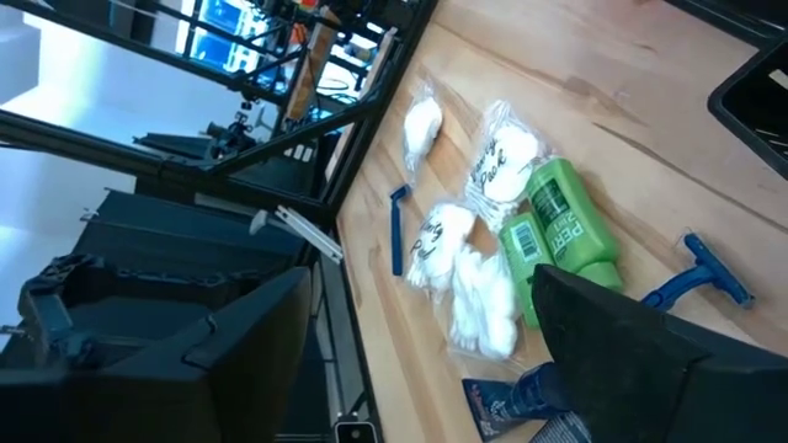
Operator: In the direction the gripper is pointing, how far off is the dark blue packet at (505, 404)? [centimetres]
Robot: 10.2 centimetres
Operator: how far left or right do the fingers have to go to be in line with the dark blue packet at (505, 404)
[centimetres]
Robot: 6.1 centimetres to the right
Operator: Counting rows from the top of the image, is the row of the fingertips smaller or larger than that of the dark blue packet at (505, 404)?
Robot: smaller
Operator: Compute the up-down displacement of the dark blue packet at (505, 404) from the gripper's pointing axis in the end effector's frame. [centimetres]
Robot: 14.4 centimetres down
